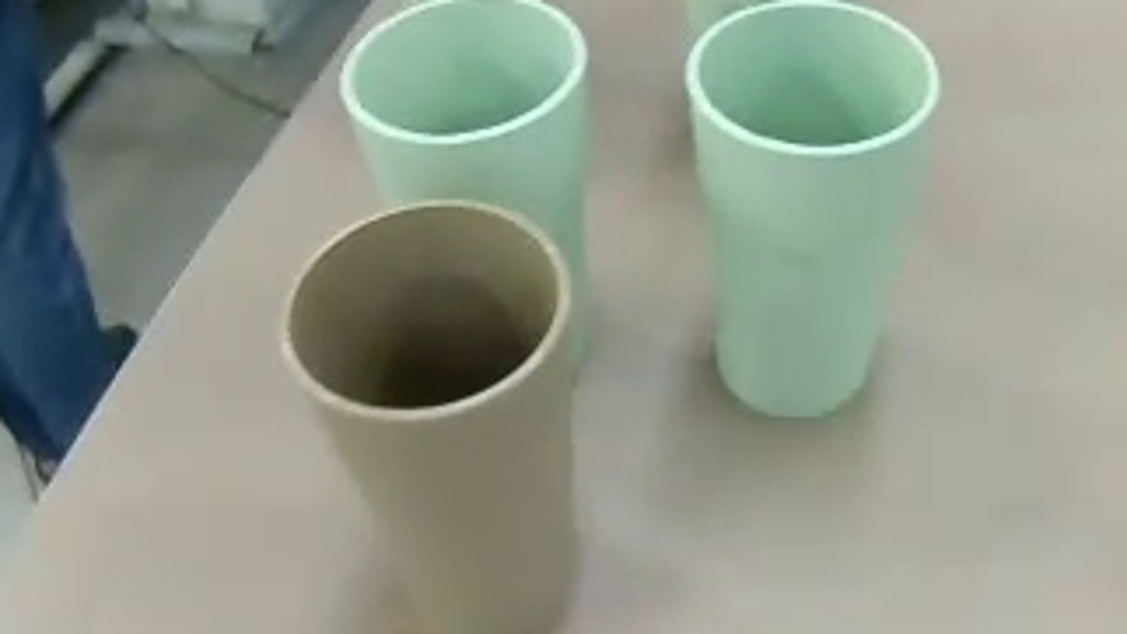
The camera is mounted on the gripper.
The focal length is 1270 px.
> Which of the pale mint green matte tumbler seen at (813, 89) or the tan-brown matte tapered tumbler seen at (432, 352) would come nearer the other if slid leftward in the camera's view?
the pale mint green matte tumbler
> If you counted objects on each side of the photo's vertical midline, which side's count, left or right, would leave out the pale mint green matte tumbler seen at (813, 89)?
left
